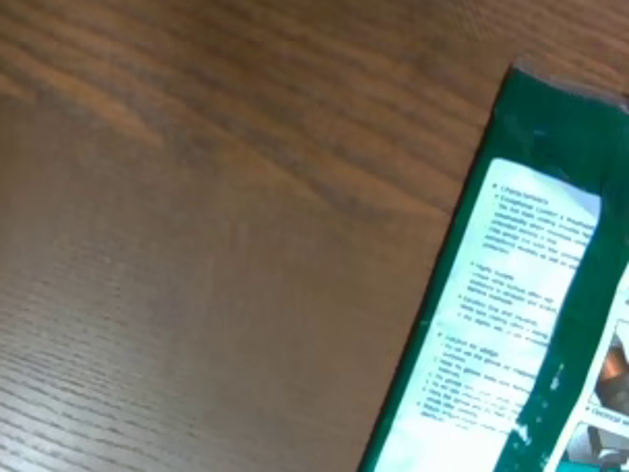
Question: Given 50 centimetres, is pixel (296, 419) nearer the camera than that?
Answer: yes

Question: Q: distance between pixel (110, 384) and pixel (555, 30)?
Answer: 25.1 centimetres

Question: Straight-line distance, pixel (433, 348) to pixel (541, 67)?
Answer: 13.3 centimetres

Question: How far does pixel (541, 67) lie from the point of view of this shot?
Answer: 32.3 centimetres

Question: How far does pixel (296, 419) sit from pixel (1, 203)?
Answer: 16.2 centimetres

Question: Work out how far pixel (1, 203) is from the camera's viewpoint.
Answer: 27.3 centimetres

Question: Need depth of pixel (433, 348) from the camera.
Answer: 30.8 centimetres

